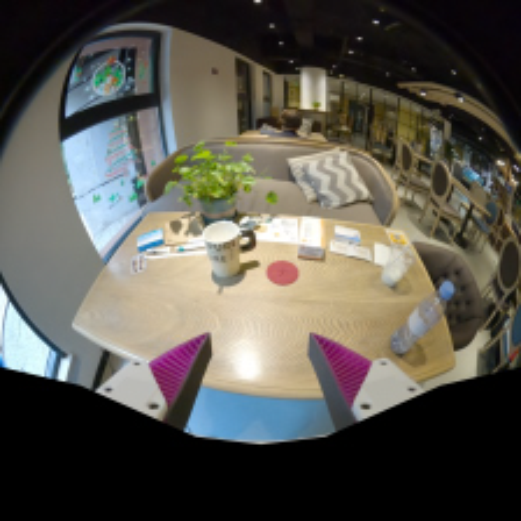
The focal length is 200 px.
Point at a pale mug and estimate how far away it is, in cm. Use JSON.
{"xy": [224, 247], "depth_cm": 47.0}
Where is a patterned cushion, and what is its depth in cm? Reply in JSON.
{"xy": [329, 175], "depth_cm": 124.2}
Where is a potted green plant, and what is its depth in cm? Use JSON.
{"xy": [215, 180], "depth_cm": 59.8}
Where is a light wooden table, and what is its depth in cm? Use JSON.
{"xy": [257, 326], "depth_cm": 44.3}
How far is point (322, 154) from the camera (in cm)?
133.1
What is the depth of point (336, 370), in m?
0.09
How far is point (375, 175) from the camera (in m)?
1.22
